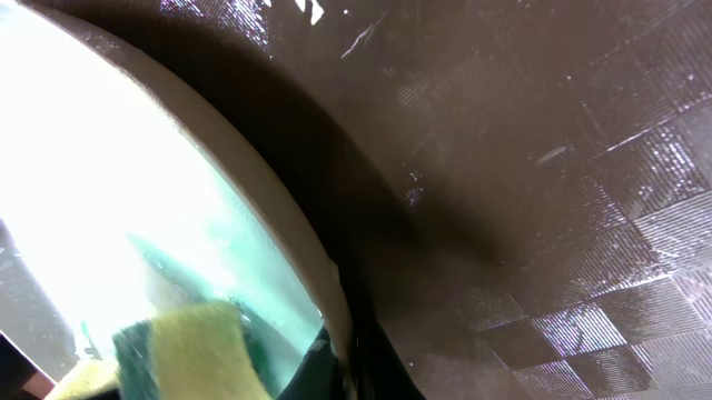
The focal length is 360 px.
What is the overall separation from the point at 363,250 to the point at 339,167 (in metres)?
0.02

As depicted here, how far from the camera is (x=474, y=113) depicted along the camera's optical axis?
6.2 cm

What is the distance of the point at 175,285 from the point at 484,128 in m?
0.11

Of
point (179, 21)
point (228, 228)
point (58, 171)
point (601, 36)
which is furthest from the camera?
point (58, 171)

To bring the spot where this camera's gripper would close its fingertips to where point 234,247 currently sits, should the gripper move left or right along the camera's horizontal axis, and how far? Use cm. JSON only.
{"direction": "left", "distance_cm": 3.3}

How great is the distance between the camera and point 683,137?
0.170ft

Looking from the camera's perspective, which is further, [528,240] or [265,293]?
[265,293]

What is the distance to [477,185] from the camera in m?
0.07

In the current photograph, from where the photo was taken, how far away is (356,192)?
0.08 m

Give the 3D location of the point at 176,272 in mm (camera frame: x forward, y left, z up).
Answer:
(116, 57, -24)

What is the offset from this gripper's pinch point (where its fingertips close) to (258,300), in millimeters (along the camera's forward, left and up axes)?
(11, 27, 5)

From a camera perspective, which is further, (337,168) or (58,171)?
(58,171)

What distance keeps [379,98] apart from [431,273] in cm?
4.0

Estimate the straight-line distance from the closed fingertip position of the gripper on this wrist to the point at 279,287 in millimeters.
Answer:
23

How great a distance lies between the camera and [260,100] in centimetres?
7.8

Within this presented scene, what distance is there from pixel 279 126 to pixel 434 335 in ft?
0.20

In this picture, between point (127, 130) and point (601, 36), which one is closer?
point (601, 36)

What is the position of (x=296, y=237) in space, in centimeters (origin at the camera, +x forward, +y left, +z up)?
(8.0, 1.2, -0.9)

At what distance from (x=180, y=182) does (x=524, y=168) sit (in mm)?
84

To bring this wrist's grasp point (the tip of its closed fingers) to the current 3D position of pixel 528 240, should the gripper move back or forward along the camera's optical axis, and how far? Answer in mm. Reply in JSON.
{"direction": "back", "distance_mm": 27}

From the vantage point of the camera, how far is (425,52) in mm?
60

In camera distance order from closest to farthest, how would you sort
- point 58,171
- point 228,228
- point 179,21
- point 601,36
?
1. point 601,36
2. point 179,21
3. point 228,228
4. point 58,171

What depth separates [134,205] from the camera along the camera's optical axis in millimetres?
109

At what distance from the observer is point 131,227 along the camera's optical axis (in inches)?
4.53

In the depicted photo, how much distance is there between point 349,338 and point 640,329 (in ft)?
0.19

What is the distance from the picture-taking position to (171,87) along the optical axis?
81 millimetres

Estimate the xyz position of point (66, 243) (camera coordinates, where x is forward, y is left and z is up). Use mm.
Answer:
(137, 110, -17)
